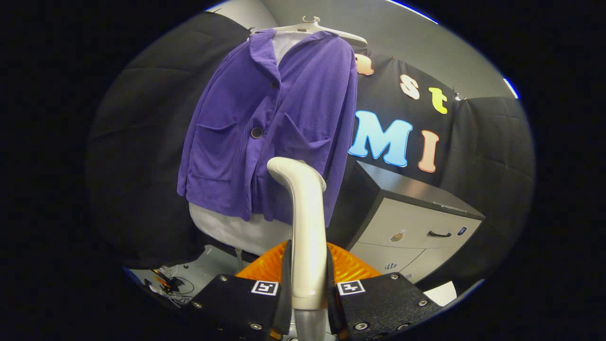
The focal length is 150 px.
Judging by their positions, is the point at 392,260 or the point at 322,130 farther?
the point at 392,260

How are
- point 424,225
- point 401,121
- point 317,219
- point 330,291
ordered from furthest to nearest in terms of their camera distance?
point 401,121
point 424,225
point 317,219
point 330,291

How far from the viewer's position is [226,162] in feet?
0.938

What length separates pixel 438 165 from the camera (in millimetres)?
762

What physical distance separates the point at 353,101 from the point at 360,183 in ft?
0.767

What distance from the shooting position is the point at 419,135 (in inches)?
29.31

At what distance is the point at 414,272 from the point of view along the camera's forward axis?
16.41 inches

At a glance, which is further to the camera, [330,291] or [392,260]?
[392,260]

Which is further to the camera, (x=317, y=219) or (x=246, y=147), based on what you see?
(x=246, y=147)

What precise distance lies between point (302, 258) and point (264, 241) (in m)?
0.279

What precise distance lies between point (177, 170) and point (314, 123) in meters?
0.823

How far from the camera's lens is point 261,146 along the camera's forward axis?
0.257 meters

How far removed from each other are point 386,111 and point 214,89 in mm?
852

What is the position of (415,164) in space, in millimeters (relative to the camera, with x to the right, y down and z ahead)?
(655, -84, 773)

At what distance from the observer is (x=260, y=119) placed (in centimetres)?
25.9

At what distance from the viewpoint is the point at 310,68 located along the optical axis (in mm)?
242

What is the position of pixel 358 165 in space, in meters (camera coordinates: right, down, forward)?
(0.166, -0.044, 0.491)

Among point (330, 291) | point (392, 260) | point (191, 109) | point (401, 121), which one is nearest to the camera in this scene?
point (330, 291)

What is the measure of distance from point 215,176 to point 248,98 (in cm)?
20.1

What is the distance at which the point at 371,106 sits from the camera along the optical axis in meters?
0.740

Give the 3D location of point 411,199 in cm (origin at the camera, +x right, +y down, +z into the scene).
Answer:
(21.9, 5.5, 27.2)

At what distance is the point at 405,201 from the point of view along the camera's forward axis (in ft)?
0.897

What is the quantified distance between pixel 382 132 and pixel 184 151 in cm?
88.8
